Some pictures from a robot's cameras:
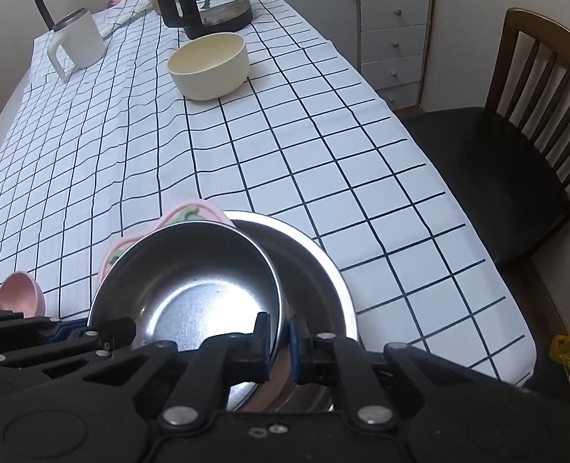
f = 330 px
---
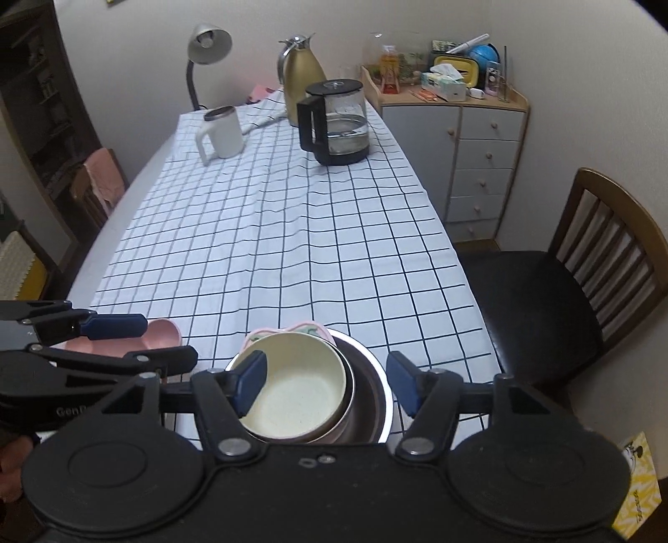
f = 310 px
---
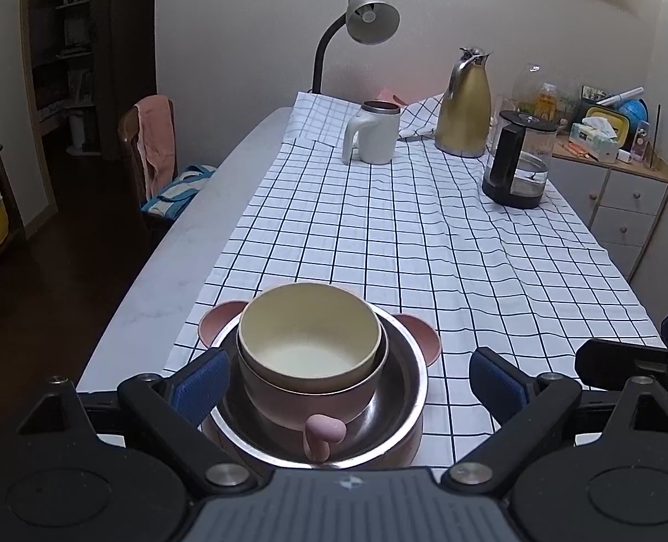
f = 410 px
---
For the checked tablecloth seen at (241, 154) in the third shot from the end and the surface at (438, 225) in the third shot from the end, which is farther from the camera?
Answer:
checked tablecloth seen at (241, 154) in the third shot from the end
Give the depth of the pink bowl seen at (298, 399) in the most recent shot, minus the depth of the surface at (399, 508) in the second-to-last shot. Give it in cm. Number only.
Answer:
25.0
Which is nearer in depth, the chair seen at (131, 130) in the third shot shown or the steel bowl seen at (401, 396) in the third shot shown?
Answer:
steel bowl
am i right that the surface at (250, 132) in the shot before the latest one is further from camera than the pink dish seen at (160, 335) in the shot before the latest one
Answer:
yes
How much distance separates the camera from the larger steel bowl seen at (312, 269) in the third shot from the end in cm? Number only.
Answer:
20.4
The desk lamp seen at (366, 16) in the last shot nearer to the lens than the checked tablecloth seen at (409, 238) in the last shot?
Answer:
no
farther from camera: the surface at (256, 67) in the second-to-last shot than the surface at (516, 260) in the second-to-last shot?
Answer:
yes
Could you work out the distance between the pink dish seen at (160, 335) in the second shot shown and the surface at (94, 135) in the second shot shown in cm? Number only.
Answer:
145.0
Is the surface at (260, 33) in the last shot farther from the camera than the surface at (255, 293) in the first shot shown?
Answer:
yes
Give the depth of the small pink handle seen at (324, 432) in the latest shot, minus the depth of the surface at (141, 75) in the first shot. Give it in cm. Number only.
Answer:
-23.2
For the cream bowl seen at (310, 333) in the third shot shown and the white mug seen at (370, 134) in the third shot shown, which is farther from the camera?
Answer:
white mug
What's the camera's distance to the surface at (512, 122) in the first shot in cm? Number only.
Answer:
74.2
